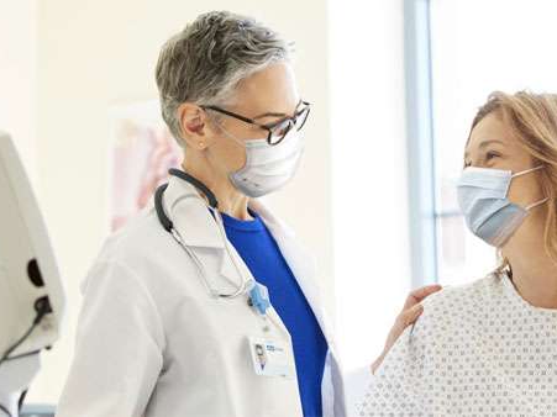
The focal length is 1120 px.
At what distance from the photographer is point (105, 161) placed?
437 centimetres

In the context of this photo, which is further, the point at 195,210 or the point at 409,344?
the point at 409,344

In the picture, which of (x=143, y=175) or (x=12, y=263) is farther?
(x=143, y=175)

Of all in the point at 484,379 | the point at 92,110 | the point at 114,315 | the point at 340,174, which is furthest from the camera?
the point at 92,110

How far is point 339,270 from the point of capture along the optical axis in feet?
12.1

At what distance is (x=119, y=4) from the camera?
4369 mm

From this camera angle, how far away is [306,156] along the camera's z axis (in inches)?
148

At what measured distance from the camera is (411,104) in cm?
399

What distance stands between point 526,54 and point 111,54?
1.62 meters

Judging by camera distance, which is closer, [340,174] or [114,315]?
[114,315]

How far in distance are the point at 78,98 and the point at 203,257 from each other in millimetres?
2931

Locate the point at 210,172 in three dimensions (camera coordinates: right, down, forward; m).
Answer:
(-0.10, -0.06, 1.74)

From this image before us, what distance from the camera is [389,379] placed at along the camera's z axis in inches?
77.6

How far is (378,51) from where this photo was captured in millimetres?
3921

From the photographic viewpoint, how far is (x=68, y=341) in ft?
14.6

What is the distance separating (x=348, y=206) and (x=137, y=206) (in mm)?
921

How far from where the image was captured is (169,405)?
62.0 inches

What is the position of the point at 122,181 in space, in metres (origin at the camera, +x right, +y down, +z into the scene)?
(-0.59, -0.10, 4.31)

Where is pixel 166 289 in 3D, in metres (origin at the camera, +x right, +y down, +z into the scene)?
(-0.16, 0.11, 1.58)

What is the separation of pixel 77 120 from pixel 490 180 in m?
2.81

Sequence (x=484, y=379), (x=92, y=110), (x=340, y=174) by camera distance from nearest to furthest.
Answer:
1. (x=484, y=379)
2. (x=340, y=174)
3. (x=92, y=110)

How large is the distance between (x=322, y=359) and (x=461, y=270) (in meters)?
2.13

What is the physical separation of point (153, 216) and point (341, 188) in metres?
2.08
